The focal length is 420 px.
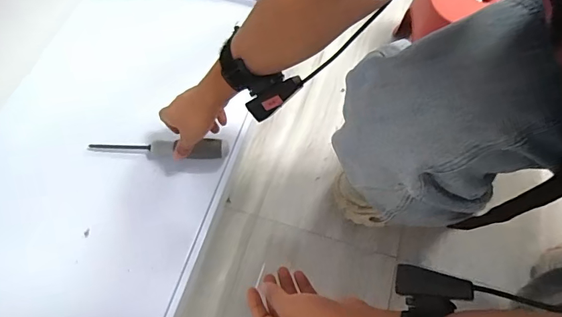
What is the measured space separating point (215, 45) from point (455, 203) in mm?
575

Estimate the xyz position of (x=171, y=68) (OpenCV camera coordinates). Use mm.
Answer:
(-212, -176, 824)

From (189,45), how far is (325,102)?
0.292 meters

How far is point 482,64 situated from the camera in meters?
0.350

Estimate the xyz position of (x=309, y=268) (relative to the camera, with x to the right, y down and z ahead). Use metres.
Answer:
(0.048, 0.186, 0.720)

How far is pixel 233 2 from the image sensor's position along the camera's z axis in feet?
2.707

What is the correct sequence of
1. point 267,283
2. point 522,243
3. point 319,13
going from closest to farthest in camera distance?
1. point 319,13
2. point 267,283
3. point 522,243

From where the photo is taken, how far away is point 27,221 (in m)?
0.607

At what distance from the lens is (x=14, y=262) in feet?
1.910

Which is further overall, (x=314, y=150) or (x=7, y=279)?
(x=314, y=150)

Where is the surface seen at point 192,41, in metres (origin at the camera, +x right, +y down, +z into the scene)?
(-0.173, -0.229, 0.831)

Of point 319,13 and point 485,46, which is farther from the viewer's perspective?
point 319,13

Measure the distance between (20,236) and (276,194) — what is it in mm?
400

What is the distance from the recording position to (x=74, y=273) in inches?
23.02

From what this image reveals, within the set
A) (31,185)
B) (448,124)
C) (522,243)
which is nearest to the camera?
(448,124)

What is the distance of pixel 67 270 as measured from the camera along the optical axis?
58.5 cm

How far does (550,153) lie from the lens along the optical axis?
1.237 feet

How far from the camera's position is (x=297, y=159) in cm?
81.5

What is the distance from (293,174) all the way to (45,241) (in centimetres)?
41.2

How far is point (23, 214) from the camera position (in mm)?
614

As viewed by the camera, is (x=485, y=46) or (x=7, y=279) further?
(x=7, y=279)

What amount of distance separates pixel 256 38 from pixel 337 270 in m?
0.436

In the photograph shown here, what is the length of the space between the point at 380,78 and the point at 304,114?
1.554ft
